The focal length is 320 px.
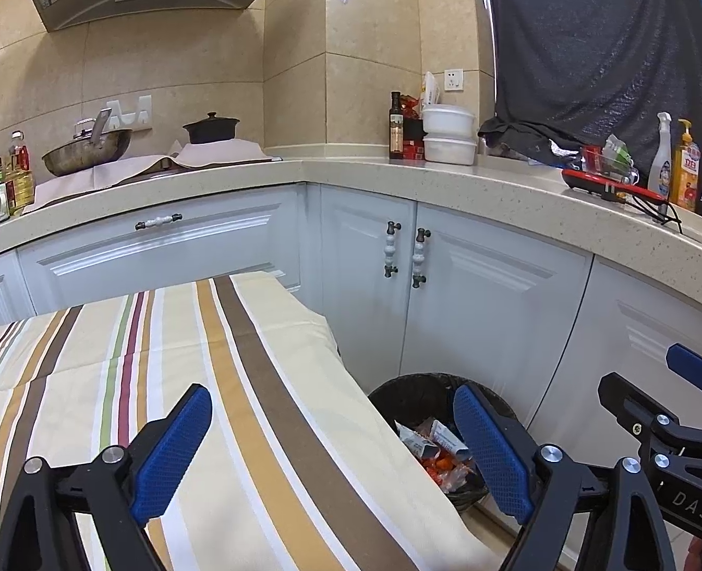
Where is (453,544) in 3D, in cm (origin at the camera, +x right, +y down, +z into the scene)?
(6.7, 16.0, 14.5)

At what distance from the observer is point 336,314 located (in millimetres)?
920

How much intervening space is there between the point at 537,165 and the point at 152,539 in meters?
1.10

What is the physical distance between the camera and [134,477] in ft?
0.18

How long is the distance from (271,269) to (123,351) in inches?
23.38

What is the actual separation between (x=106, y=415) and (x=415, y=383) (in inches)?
19.22

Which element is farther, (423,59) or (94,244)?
(423,59)

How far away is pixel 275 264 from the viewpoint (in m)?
0.90

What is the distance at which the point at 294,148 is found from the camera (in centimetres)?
106.6

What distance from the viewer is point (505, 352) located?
1.641ft

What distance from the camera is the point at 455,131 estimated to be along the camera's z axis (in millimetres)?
880

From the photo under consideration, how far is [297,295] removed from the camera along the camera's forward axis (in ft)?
3.21

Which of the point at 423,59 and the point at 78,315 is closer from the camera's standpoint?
the point at 78,315

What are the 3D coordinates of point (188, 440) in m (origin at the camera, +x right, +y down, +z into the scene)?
(-0.052, 0.049, 0.085)

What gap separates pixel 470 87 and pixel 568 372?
3.183ft

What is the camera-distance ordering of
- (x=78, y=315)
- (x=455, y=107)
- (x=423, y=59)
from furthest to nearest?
1. (x=423, y=59)
2. (x=455, y=107)
3. (x=78, y=315)

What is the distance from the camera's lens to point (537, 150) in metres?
0.79

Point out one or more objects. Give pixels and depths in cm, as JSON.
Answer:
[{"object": "bin", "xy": [415, 391], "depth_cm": 56.2}, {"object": "striped tablecloth", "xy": [134, 375], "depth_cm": 27.8}]
